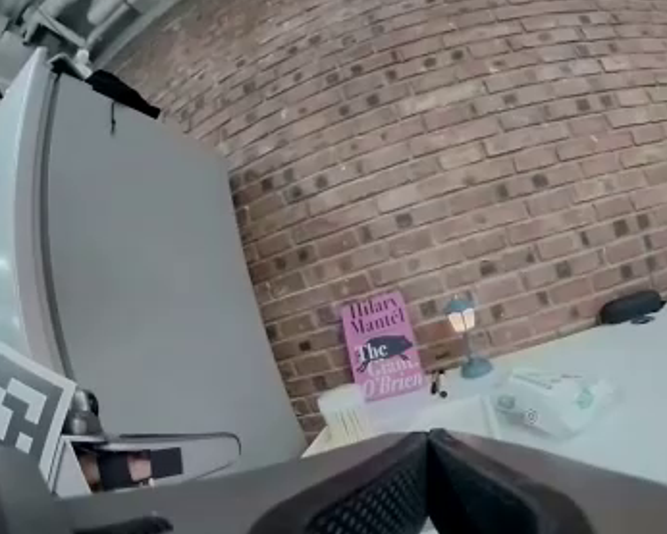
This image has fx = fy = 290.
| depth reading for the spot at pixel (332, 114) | 80.0 centimeters |
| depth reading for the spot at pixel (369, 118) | 75.9 centimeters |
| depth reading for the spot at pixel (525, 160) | 60.1 centimeters |
